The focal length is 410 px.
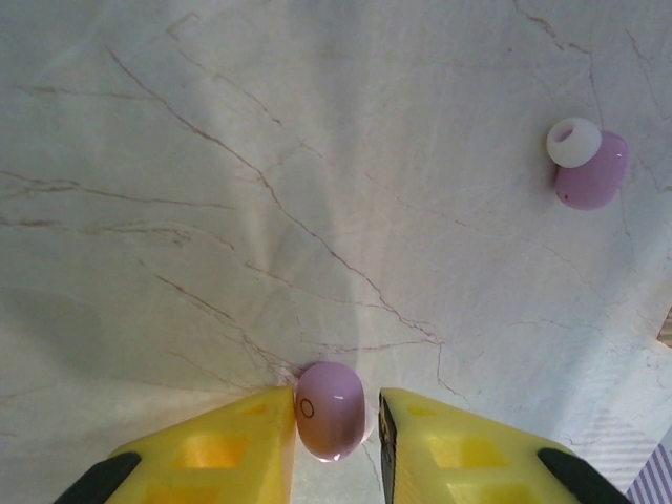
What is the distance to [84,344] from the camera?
66mm

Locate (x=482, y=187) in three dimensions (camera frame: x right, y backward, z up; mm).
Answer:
(38, -103, 17)

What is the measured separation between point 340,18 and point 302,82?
0.012 meters

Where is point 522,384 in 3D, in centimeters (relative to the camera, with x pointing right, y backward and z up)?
(7.6, -16.4, -5.2)

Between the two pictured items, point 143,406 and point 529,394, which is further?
point 529,394

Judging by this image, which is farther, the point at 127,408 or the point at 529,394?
the point at 529,394

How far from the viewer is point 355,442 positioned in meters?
0.094

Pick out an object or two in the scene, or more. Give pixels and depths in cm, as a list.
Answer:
- marbled table [209, 156]: 6.5 cm

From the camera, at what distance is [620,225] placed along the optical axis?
154 millimetres

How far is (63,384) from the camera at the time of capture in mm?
67

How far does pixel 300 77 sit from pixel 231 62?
12 mm

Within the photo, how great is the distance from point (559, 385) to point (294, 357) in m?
0.151

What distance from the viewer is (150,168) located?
6.1cm

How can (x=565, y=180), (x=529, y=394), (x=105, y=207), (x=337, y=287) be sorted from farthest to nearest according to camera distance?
(x=529, y=394)
(x=565, y=180)
(x=337, y=287)
(x=105, y=207)

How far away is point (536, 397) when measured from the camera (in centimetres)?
17.7

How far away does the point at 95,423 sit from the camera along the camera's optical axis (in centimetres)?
7.2

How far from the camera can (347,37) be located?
6.9 centimetres

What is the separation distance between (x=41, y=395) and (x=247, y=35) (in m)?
0.065
